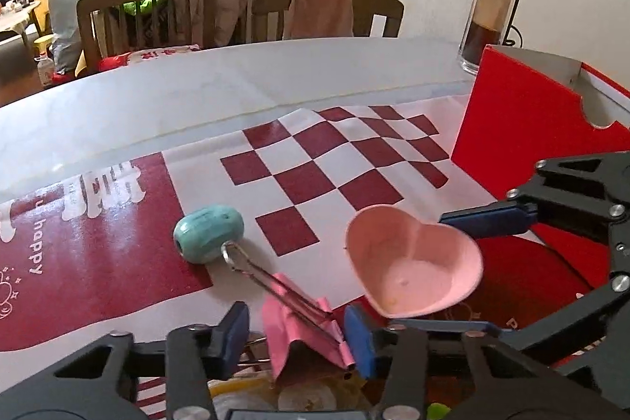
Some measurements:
Measured horizontally, which is nearer the right border of the photo: the pink binder clip or the teal oval bead at (201, 232)?
the pink binder clip

If the image is turned a quarter turn counterclockwise, does the pink binder clip end up lower or higher than the teal oval bead at (201, 232)?
higher

With two side-by-side cameras at this spot, which would have the bigger pixel offset between views: the pink binder clip or the teal oval bead at (201, 232)?
the pink binder clip

Once the picture is rotated 180 degrees, which would have the larger top-origin y pixel value, the teal oval bead at (201, 232) or the pink binder clip?
the teal oval bead

Taking image rows numbered from the top, is the row of the pink binder clip minus the row of the teal oval bead at (201, 232) negative or positive?
positive

